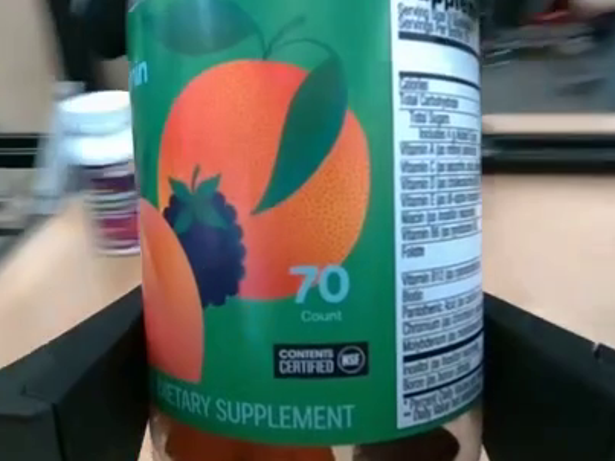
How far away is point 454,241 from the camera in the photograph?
78mm

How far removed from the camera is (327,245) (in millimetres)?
69

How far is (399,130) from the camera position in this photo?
7.0 centimetres

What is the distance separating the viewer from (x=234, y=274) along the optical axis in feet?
0.227

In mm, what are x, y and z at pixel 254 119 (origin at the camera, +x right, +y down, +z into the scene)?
(-7, -15, 67)

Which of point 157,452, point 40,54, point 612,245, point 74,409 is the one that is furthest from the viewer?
point 40,54

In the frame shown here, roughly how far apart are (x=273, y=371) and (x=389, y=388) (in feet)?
0.055

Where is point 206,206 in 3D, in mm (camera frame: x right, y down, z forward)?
(-15, -3, 70)

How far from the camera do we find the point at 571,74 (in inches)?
134.90

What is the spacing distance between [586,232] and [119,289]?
1.273 ft

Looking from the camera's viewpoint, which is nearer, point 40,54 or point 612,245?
point 612,245

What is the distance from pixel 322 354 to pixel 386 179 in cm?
2.6

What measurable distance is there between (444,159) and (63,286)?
0.379 m

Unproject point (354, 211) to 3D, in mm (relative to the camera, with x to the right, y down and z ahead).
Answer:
(6, -3, 69)

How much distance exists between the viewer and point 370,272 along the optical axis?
70 millimetres

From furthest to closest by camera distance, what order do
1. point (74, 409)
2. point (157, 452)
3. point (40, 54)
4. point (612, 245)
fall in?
point (40, 54)
point (612, 245)
point (157, 452)
point (74, 409)

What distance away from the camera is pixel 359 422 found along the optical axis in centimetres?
7.1

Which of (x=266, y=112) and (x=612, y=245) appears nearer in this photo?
(x=266, y=112)

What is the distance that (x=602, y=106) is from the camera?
98.63 inches

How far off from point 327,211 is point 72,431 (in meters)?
0.044

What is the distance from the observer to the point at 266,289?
0.226ft

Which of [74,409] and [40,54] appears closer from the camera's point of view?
[74,409]
